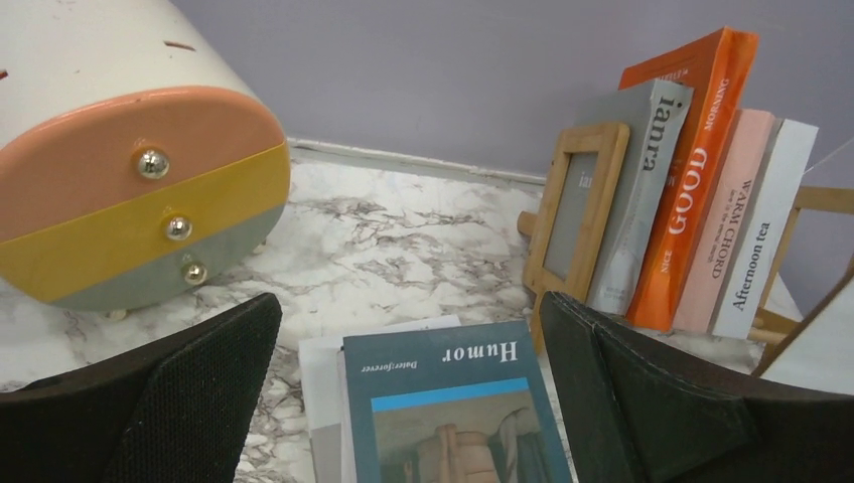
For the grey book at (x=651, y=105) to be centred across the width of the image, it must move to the left.
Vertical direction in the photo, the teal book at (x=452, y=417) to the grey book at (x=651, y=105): up.
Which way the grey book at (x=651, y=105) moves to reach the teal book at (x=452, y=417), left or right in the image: left.
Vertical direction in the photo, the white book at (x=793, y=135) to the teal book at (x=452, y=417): down.
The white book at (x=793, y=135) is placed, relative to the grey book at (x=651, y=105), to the right in this shot.
